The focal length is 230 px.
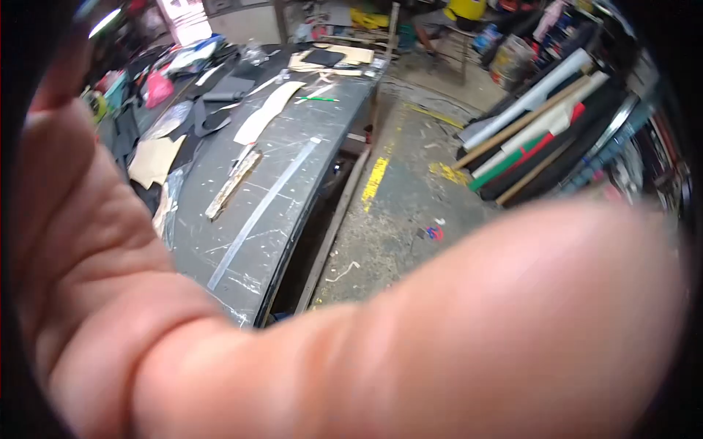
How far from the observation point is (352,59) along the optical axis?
86.0cm

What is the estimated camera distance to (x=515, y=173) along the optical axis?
4.468 ft

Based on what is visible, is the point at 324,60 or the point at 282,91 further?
the point at 324,60

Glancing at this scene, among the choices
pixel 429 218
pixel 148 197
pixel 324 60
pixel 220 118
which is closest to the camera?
pixel 148 197

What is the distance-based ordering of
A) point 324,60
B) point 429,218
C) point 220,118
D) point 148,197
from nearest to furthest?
point 148,197, point 220,118, point 324,60, point 429,218

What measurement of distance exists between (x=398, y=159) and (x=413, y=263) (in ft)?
2.661

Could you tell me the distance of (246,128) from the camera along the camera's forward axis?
72.3 centimetres

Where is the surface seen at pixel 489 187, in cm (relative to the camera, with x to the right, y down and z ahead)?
(111.4, -34.2, 156.8)

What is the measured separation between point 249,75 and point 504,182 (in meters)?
1.849

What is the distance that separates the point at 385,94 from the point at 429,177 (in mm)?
991

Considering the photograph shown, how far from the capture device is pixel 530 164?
49.11 inches

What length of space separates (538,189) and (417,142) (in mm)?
1108

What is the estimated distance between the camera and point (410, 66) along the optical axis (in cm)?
176.1

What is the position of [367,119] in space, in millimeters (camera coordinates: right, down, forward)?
(103, -750, 1409)

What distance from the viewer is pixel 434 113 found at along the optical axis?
5.929 feet

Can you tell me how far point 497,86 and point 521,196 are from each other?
1300 mm

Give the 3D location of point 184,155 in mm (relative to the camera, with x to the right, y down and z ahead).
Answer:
(-708, -311, 717)

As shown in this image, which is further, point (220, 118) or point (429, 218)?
point (429, 218)

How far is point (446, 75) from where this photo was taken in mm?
1707

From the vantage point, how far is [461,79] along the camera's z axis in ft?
5.453

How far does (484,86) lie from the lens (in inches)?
66.94

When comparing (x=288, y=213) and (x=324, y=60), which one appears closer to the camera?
(x=288, y=213)

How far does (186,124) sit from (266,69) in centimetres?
47.6
